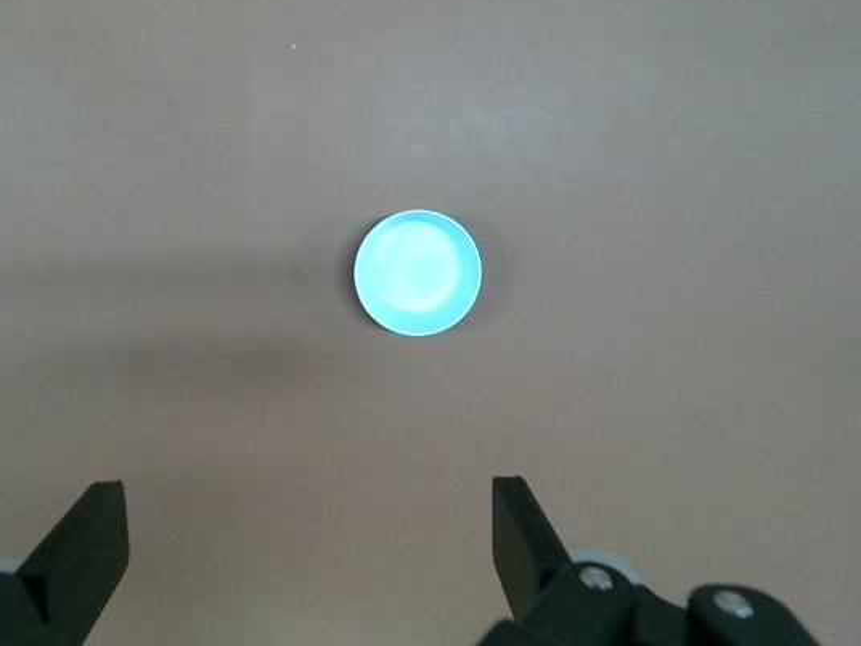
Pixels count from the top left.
the blue bowl real width (m): 0.12
